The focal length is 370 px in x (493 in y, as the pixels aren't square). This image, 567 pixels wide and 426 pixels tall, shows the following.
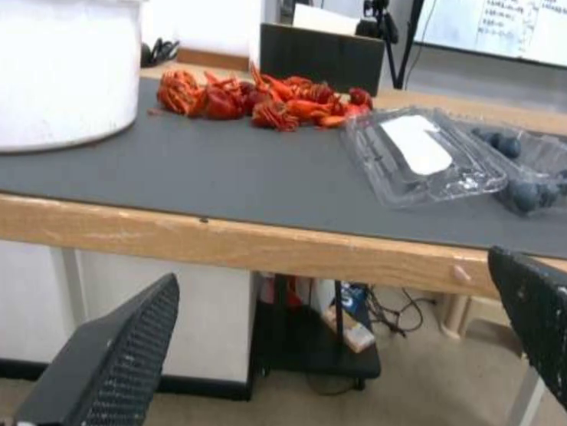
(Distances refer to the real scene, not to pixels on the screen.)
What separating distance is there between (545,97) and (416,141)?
324.4 cm

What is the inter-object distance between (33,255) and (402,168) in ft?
3.396

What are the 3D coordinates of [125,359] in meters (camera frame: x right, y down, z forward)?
(-0.036, 0.025, 0.085)

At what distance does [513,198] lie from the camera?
0.302 m

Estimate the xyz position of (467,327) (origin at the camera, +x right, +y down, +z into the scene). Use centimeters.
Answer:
(78.3, 36.5, 153.5)

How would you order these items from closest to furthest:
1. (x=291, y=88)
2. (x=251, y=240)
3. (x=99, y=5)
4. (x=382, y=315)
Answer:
1. (x=251, y=240)
2. (x=99, y=5)
3. (x=291, y=88)
4. (x=382, y=315)

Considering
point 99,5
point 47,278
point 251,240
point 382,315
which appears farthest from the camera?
point 382,315

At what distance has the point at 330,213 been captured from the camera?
0.862ft

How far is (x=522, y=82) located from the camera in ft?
9.290

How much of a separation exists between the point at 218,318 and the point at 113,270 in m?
0.288

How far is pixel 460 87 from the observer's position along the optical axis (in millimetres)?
2862

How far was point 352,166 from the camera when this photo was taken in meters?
0.349

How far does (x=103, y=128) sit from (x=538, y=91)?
337.8cm

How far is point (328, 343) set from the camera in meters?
1.239

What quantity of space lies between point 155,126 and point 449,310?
1.429 m

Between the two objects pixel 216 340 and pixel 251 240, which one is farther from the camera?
pixel 216 340

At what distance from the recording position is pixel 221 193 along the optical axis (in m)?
0.273

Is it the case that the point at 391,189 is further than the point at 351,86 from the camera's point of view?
No

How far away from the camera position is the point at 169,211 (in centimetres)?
24.2

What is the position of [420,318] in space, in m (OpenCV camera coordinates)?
(0.581, 0.337, 1.540)

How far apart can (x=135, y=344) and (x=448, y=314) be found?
5.270ft

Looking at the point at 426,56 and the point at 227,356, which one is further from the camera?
the point at 426,56

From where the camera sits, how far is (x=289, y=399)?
1150 millimetres
